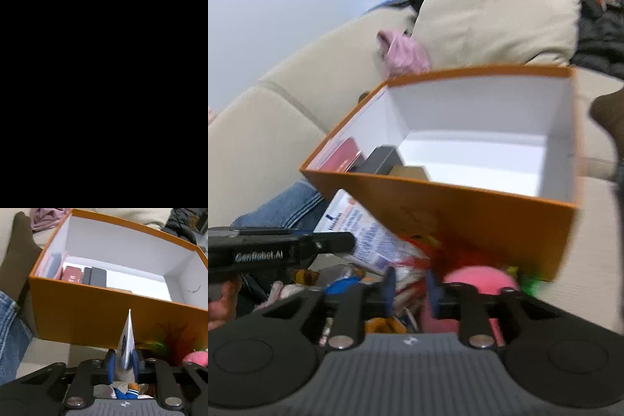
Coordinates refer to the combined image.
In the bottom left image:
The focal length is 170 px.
For the spot at x=71, y=305 and the spot at x=192, y=264, which is farther from the camera? Reply in plain English.
The spot at x=192, y=264 is further.

From the camera, how far is the spot at x=56, y=230? Reply in plain English.
Close to 0.208 m.

Report the depth value at the spot at x=53, y=225. Reply in plain English.
The camera is 0.428 m from the spot at x=53, y=225.

What's the z-distance of the spot at x=159, y=226 from the camera? Reply in plain English.
Around 0.501 m.

